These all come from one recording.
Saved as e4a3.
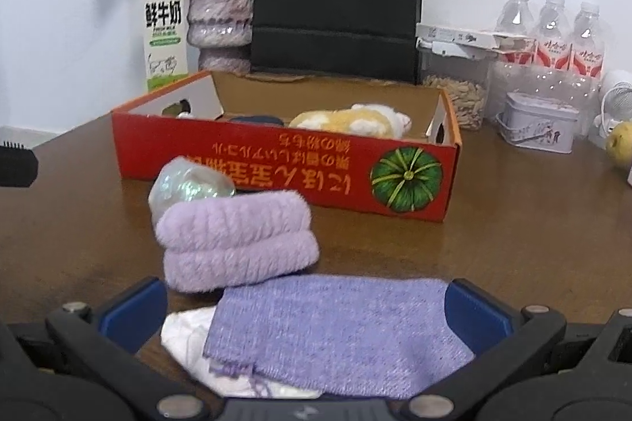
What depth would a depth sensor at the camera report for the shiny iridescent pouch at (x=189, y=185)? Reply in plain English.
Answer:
Its depth is about 288 millimetres.
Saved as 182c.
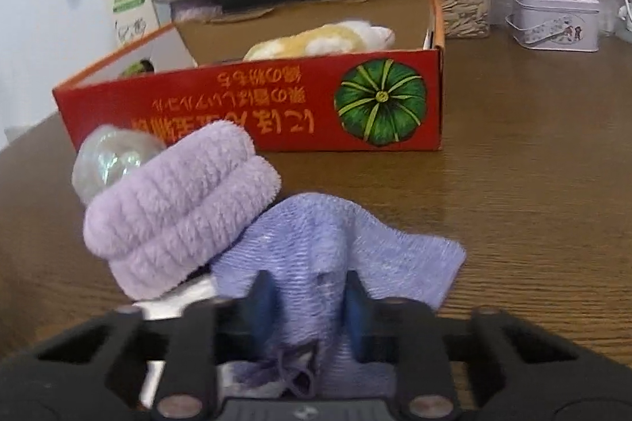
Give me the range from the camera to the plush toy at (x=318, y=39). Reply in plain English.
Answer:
That's 291 millimetres.
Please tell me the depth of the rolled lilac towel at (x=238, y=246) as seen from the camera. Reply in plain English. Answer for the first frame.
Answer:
The camera is 254 millimetres from the rolled lilac towel at (x=238, y=246).
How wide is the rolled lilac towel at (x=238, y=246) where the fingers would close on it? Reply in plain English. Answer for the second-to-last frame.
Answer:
I'd put it at 56 millimetres.
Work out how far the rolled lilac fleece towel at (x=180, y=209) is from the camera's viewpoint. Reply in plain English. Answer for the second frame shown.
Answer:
Around 190 millimetres.
